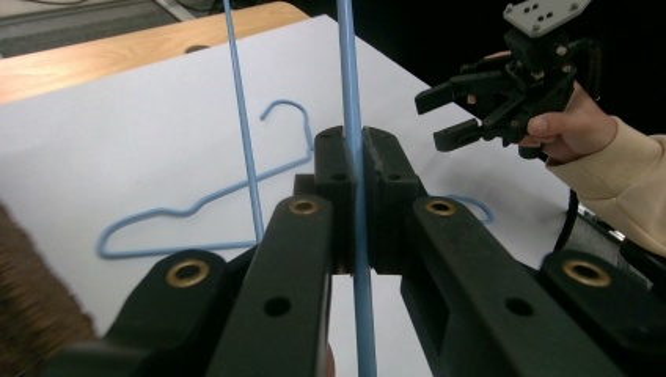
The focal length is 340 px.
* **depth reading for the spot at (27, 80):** 367 millimeters
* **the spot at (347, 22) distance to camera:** 117 millimeters
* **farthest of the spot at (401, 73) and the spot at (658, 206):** the spot at (401, 73)
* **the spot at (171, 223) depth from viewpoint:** 292 millimeters
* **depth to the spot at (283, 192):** 345 millimeters
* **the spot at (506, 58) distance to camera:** 348 millimeters
